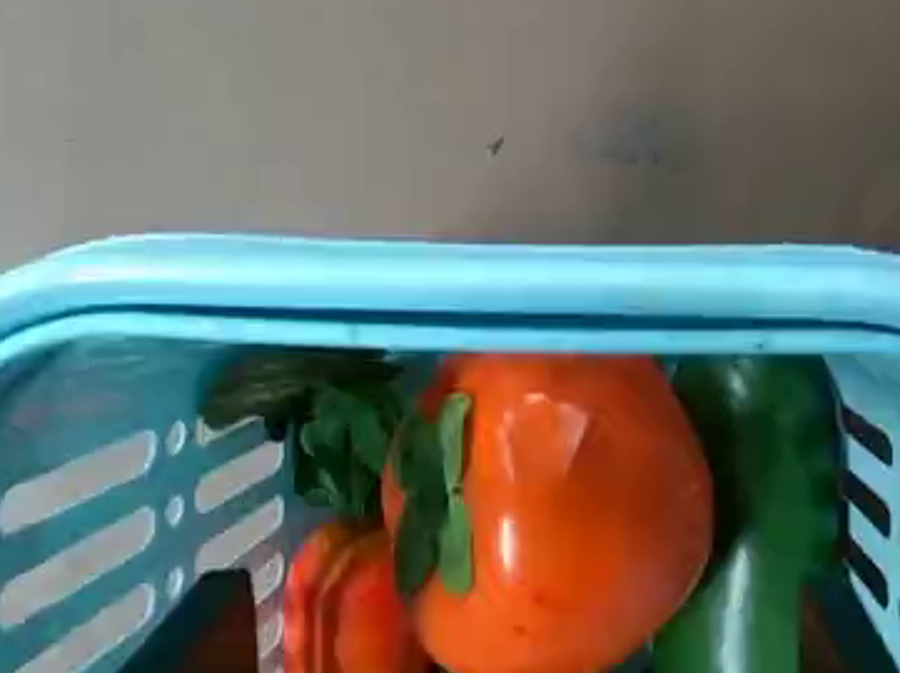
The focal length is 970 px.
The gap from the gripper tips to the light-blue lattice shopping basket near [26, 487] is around 10 centimeters.
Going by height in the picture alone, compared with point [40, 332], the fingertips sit lower.
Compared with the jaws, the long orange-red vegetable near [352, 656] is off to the left.
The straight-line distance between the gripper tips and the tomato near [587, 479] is 5 centimeters.
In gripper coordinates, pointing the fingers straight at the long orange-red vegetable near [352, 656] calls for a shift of 5 centimeters to the left and 6 centimeters down.
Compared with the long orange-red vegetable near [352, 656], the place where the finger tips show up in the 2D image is higher.
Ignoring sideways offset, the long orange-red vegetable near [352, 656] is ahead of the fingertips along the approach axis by 8 centimeters.
